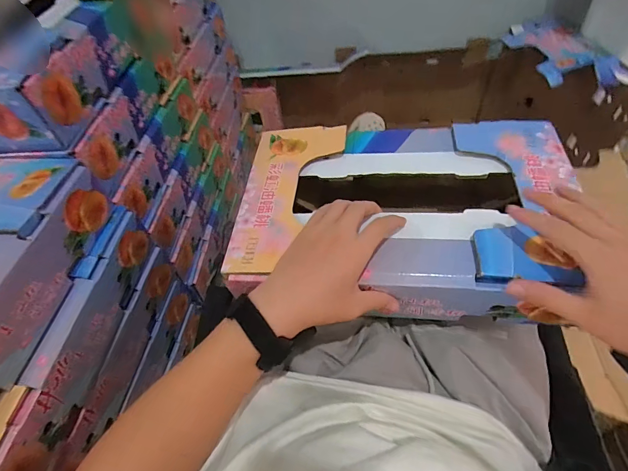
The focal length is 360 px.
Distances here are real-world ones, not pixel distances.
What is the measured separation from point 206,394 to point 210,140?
763 millimetres

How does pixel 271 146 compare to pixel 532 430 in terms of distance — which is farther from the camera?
pixel 271 146

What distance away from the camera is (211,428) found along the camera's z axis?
0.362m

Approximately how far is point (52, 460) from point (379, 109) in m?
1.642

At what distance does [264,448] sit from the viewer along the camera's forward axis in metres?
0.340

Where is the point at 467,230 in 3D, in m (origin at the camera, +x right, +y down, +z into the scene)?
(0.173, -0.006, 0.411)

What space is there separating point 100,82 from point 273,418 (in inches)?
22.67

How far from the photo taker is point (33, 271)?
423 mm

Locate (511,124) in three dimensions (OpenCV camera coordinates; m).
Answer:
(0.274, -0.154, 0.504)

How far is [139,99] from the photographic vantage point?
0.695 m

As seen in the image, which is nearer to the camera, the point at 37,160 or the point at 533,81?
the point at 37,160

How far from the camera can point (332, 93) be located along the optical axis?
1670mm

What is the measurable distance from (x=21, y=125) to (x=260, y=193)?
0.342 metres

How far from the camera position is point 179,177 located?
808mm

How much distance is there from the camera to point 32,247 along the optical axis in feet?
1.379

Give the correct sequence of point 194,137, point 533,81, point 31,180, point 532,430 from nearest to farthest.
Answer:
point 532,430 → point 31,180 → point 194,137 → point 533,81

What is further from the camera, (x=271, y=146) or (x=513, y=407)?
(x=271, y=146)

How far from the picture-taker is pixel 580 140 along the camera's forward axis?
134.9 centimetres

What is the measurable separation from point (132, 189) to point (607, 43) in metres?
1.567

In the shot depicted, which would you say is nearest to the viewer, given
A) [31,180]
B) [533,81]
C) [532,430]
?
[532,430]

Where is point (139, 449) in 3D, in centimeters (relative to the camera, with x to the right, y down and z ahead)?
(-15.4, 19.0, 32.2)

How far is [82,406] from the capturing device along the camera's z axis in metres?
0.466

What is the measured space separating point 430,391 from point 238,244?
0.275 meters
